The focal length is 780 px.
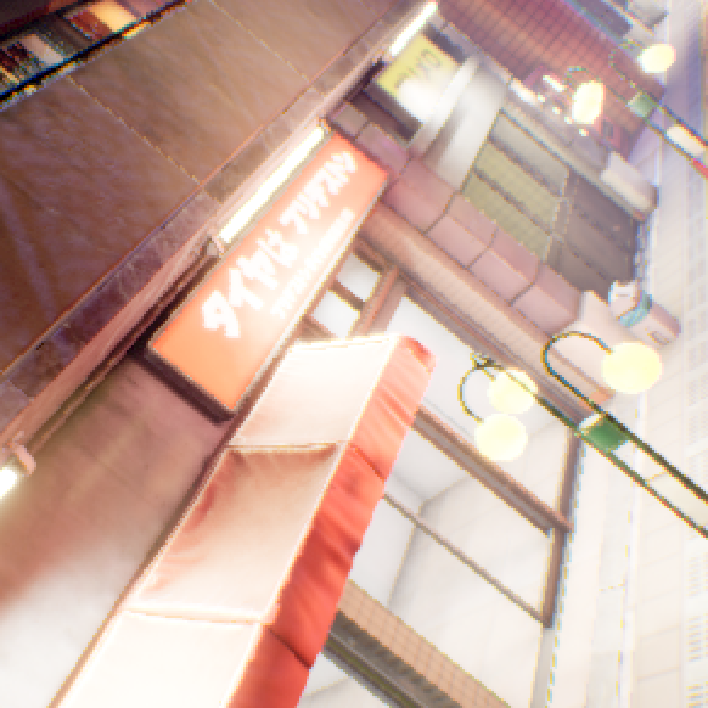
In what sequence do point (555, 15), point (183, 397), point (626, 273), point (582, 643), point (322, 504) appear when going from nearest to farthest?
point (322, 504) < point (183, 397) < point (582, 643) < point (626, 273) < point (555, 15)

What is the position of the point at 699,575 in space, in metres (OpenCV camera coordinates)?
(2.33, 1.57, 6.05)

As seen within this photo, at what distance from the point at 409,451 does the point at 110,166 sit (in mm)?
7002

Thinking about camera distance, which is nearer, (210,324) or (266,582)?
(266,582)

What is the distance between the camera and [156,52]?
5232 mm

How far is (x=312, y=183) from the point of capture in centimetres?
742

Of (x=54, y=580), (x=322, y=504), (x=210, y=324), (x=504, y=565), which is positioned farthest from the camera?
(x=504, y=565)

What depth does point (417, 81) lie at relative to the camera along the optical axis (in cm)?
994

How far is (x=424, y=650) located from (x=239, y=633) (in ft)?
7.58

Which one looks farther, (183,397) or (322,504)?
(183,397)

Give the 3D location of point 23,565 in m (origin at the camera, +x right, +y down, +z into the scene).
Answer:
(-1.73, 1.11, 3.76)

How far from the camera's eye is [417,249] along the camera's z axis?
848cm

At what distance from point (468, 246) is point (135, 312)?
4806mm

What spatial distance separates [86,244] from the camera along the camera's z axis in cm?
382

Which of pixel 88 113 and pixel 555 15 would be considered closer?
pixel 88 113

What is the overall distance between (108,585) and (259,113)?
11.1 ft

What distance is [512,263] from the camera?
338 inches

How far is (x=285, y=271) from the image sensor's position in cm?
641

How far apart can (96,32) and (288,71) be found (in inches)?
121

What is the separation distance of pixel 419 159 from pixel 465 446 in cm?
315

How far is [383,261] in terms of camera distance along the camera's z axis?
8536 millimetres

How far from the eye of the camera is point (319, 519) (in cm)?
416

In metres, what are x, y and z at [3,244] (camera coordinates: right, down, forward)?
(-1.68, -0.53, 3.49)
